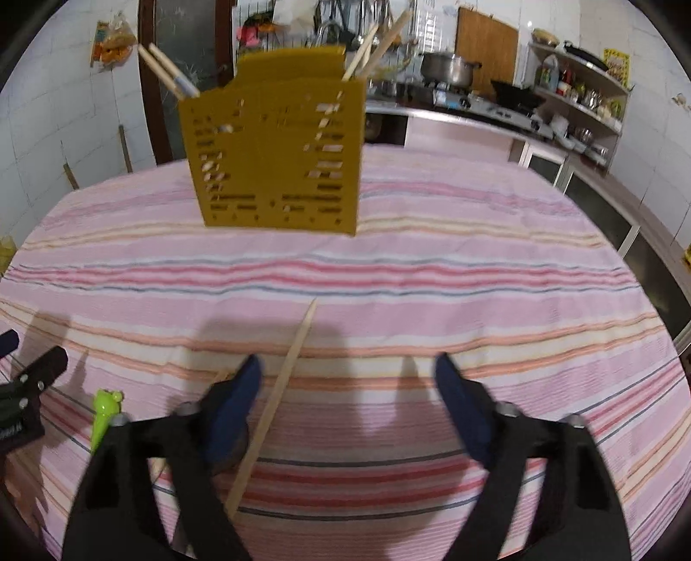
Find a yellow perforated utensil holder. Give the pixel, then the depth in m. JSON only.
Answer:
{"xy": [277, 156], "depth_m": 0.183}

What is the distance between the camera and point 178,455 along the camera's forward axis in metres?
0.049

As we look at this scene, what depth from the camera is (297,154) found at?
0.597 feet

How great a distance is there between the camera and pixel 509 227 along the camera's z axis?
24.8 centimetres

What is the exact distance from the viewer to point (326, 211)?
216mm

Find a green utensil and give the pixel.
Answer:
(103, 410)

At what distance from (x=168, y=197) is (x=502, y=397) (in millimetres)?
394

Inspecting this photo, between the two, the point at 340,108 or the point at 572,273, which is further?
the point at 572,273

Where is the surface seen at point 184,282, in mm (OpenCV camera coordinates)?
(-126, -1, 179)

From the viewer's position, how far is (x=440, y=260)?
203mm

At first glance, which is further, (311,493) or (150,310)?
(150,310)

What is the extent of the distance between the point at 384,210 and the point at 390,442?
0.668 ft

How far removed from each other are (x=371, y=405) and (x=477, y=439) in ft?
0.226

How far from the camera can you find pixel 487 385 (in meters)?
0.131

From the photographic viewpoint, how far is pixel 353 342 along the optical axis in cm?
15.3

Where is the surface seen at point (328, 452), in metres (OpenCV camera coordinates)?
(-0.009, 0.082, 0.109)

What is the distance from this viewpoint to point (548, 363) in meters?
0.136

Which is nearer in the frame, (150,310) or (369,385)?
(369,385)

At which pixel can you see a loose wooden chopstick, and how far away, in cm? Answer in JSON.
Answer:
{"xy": [277, 397], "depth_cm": 12.8}

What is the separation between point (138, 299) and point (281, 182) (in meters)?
0.152
